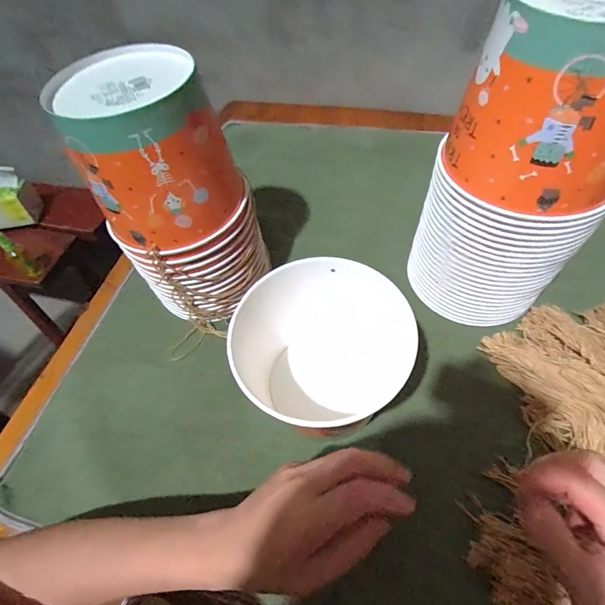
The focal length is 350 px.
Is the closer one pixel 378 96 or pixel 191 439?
pixel 191 439

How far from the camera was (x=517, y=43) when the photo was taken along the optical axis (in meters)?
0.245

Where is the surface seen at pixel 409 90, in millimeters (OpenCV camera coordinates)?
(242, -478, 796)

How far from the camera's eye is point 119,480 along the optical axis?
1.228ft

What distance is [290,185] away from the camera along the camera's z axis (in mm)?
560

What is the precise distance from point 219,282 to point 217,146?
15.3 cm

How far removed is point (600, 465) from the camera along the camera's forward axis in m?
0.241

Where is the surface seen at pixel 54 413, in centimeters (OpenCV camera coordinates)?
(-30.2, 13.5, 43.0)

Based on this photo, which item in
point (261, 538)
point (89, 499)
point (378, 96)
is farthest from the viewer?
point (378, 96)

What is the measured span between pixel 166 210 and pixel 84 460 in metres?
0.287

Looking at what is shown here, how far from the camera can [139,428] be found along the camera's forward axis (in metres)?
0.401

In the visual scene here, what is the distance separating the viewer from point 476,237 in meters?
0.402

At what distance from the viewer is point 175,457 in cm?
39.0

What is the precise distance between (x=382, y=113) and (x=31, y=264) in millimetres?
902

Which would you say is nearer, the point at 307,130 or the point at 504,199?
the point at 504,199

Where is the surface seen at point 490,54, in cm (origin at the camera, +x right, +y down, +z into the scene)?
(14.4, -19.0, 27.0)

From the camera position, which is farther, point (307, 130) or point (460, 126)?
point (307, 130)

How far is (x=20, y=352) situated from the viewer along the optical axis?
3.877ft

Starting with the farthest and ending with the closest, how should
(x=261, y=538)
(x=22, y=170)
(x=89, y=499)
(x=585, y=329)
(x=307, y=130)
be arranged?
(x=22, y=170), (x=307, y=130), (x=585, y=329), (x=89, y=499), (x=261, y=538)

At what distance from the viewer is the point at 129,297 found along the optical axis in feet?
1.692

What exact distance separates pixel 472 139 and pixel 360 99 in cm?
59.4

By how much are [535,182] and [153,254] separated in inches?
13.91
